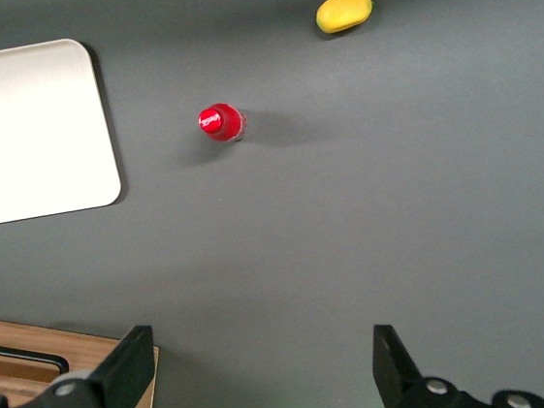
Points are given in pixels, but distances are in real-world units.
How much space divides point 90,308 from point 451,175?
2.125ft

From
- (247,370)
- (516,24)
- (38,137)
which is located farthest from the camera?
(247,370)

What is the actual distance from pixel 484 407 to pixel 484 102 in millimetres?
596

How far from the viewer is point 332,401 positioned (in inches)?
26.27

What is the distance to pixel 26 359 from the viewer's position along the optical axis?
530 millimetres

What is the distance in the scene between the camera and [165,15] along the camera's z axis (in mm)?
579

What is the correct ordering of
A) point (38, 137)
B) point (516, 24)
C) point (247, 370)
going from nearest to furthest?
point (516, 24) → point (38, 137) → point (247, 370)

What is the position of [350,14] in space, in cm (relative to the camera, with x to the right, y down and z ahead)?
(11.3, -27.3, 53.1)

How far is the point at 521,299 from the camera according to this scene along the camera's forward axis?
623 millimetres

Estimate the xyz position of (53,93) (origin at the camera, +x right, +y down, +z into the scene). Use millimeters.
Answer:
(-346, -175, 597)

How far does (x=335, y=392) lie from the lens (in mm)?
664

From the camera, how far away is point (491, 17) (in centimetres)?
55.6

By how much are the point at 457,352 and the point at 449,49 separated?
1.663 feet

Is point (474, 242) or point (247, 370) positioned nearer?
point (474, 242)

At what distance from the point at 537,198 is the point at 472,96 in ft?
0.659

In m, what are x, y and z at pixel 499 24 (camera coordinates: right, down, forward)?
(0.348, -0.275, 0.556)

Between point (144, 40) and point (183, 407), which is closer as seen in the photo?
point (144, 40)

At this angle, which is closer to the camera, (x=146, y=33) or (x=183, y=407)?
(x=146, y=33)

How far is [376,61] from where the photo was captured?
0.577 meters

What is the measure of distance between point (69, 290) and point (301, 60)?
0.545m

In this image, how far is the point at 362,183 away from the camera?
0.608 meters

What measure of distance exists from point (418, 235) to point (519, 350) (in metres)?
0.279

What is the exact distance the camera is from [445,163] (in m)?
0.593
